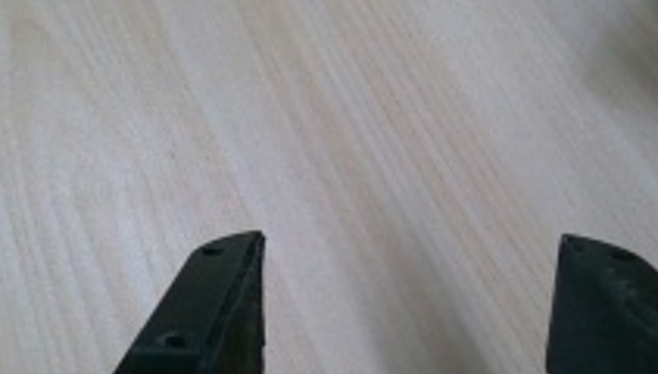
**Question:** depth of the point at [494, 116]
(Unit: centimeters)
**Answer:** 15.8 centimeters

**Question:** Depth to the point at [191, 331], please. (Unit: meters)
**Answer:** 0.074 meters

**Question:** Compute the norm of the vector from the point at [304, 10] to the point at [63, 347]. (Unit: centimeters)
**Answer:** 10.3 centimeters

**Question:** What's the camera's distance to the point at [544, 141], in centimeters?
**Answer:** 15.4 centimeters

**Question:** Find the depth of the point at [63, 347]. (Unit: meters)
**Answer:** 0.163 meters

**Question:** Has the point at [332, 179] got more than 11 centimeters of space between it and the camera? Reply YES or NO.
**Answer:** YES

